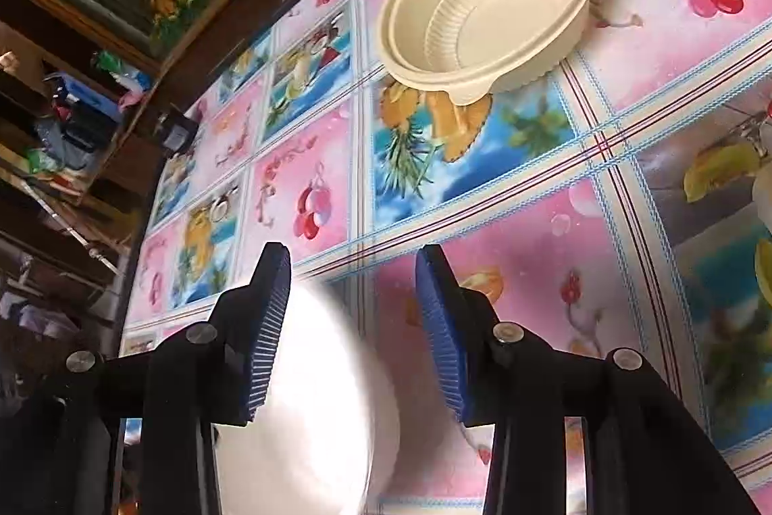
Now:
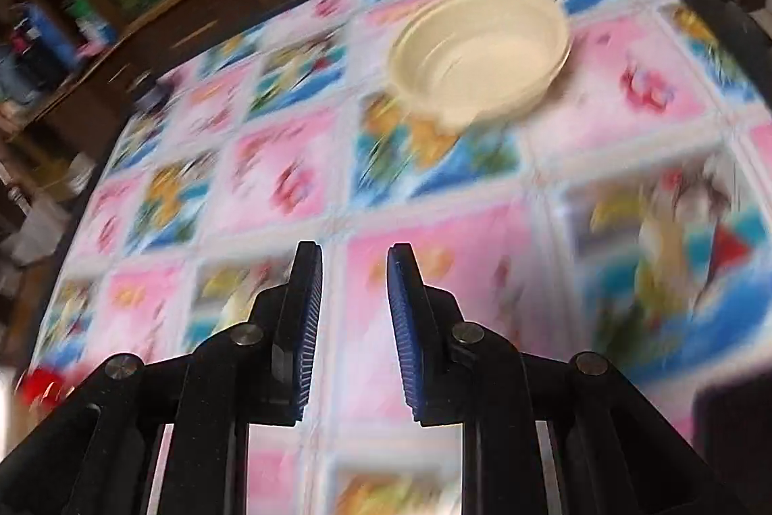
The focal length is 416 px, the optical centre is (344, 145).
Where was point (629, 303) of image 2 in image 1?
[751, 306]
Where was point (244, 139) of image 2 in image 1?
[263, 162]
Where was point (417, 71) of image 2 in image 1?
[425, 37]
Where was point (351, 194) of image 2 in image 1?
[376, 204]
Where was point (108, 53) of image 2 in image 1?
[148, 98]
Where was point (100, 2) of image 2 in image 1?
[126, 52]
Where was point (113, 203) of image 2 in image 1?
[158, 255]
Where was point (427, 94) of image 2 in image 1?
[443, 62]
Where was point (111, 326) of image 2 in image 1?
hidden
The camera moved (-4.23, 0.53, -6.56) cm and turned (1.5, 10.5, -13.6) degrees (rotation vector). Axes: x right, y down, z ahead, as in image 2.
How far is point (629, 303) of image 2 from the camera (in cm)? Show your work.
In image 1: (751, 306)
Lens distortion: too large to triangulate
Depth by eye ≈ 17.1 cm
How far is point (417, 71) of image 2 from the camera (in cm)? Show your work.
In image 1: (425, 37)
Lens distortion: small
With the camera's turn undone = (425, 37) rotated by (-1.5, -10.5, 13.6) degrees = (369, 63)
Parallax in x = 369 - 417 = -48 px
Pixels from centre = 369 - 344 = 25 px
Depth = (focal length · move right - pixels from centre · move ahead) / parallax = (416 · (-4.23) - 25 · (-6.56)) / (-48) = (-1759.68 - (-164)) / (-48) = -1595.68 / (-48) = 33.2 cm
